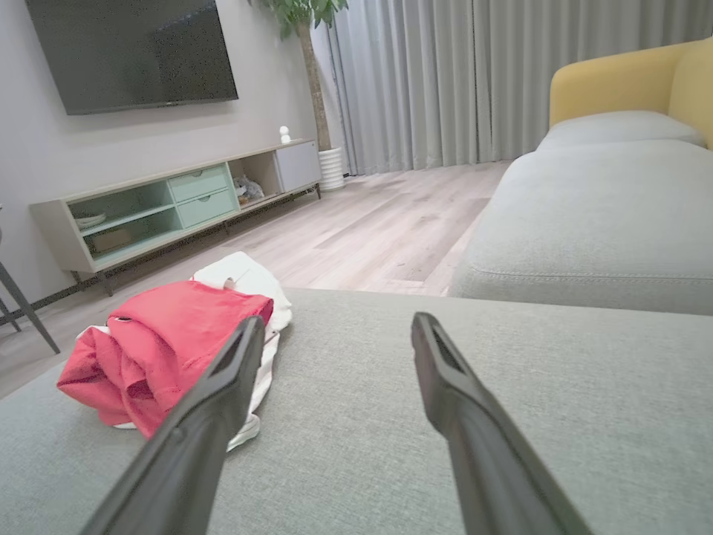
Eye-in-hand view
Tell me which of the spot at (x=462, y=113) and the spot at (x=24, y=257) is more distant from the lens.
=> spot at (x=462, y=113)
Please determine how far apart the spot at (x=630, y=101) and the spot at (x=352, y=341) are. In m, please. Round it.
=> 2.6
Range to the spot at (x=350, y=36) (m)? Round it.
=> 3.6
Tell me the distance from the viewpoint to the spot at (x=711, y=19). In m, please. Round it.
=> 2.5
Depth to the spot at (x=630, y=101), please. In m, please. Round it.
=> 2.2
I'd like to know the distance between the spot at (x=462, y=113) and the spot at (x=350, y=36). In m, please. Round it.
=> 1.3
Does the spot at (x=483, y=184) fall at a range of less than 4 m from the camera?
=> yes
